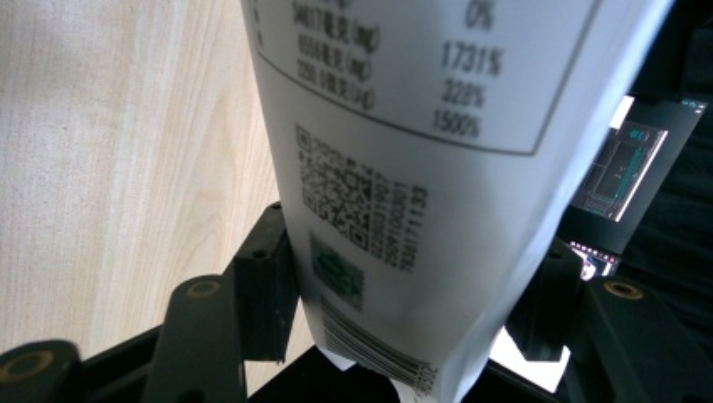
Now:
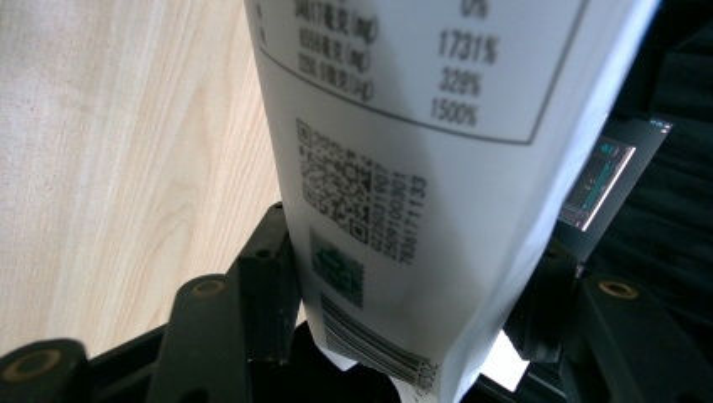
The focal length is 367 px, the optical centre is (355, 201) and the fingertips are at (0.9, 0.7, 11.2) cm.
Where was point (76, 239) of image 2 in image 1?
[112, 254]
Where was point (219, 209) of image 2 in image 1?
[246, 218]
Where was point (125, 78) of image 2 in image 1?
[149, 93]
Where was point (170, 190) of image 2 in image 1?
[198, 201]
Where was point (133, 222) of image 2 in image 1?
[164, 235]
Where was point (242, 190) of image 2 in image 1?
[268, 198]
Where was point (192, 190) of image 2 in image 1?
[219, 200]
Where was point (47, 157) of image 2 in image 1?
[81, 174]
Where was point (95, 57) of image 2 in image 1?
[120, 75]
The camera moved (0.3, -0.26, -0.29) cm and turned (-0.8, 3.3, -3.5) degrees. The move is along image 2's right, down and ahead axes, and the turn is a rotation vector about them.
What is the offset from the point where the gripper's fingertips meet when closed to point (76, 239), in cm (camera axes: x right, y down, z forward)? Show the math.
In image 1: (112, 254)
Lens distortion: small
With the camera's turn undone = (112, 254) rotated by (0.8, -3.3, 3.5) degrees = (78, 235)
Disparity in y = 235 - 239 = -4 px, too small to triangulate
Depth: about 17.6 cm
Right of the camera: about -13.6 cm
Down from the camera: about 1.9 cm
Offset = (right, down, depth) - fingertips = (-13.6, 1.9, 17.6) - (0.9, 0.7, 11.2) = (-14.5, 1.2, 6.4) cm
Between the fingers? no
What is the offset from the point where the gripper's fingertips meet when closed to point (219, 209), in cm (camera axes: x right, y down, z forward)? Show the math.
In image 1: (246, 218)
Lens distortion: small
With the camera's turn undone = (246, 218) rotated by (0.8, -3.3, 3.5) degrees = (222, 206)
Disparity in x = 222 - 219 = 3 px, too small to triangulate
Depth: about 25.8 cm
Right of the camera = (x - centre x) * depth / focal length = (219 - 355) * 25.8 / 367 = -9.6 cm
Down from the camera = (y - centre y) * depth / focal length = (209 - 201) * 25.8 / 367 = 0.6 cm
Offset = (right, down, depth) - fingertips = (-9.6, 0.6, 25.8) - (0.9, 0.7, 11.2) = (-10.5, -0.1, 14.6) cm
Between the fingers? no
